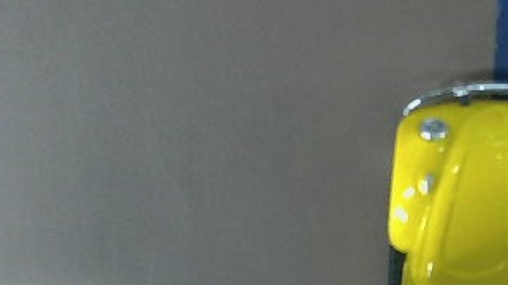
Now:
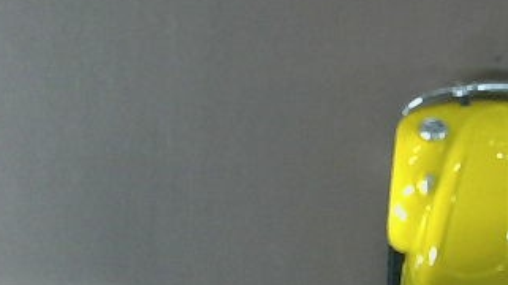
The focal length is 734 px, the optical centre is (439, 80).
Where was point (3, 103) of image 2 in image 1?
out of view
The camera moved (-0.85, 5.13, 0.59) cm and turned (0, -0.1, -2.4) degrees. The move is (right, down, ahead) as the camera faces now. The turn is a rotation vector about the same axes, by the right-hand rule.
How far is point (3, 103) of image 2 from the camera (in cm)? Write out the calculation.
Match in image 1: out of view, so can't triangulate
Depth ≈ 15.8 cm
